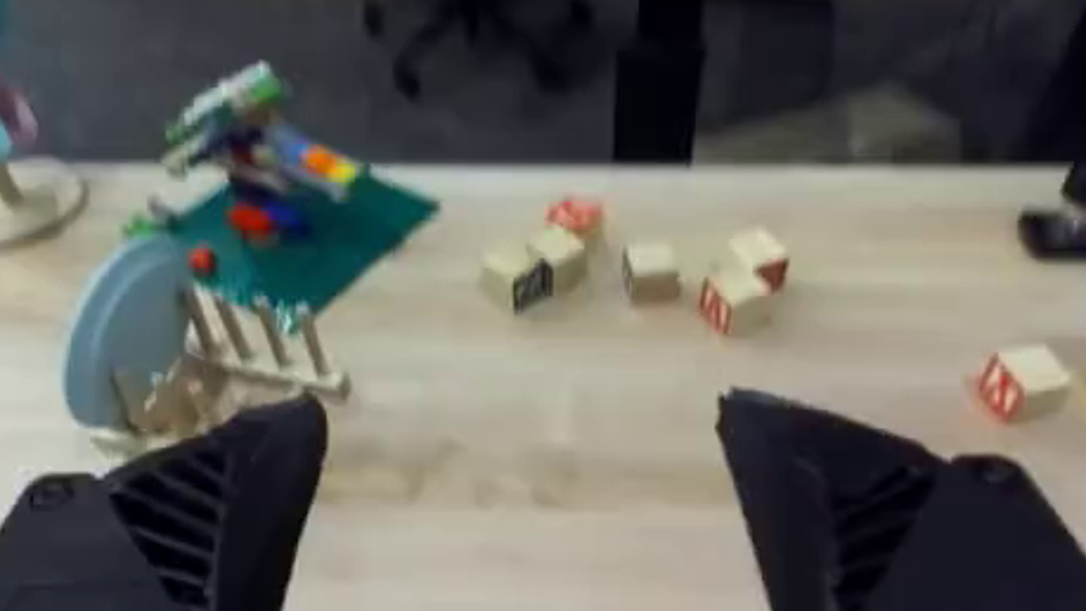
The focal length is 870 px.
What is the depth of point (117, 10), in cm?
278.1
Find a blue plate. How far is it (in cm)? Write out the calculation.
Location: (131, 325)
Opposite edges: (98, 424), (161, 236)
Apparent span = sqrt((161 - 98)^2 + (424 - 236)^2) = 198 px
Physical span: about 10.6 cm
Depth = focal length * physical span / apparent span = 870 * 10.6 / 198 = 46.6 cm
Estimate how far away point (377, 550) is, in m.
0.455
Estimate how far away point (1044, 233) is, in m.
0.585
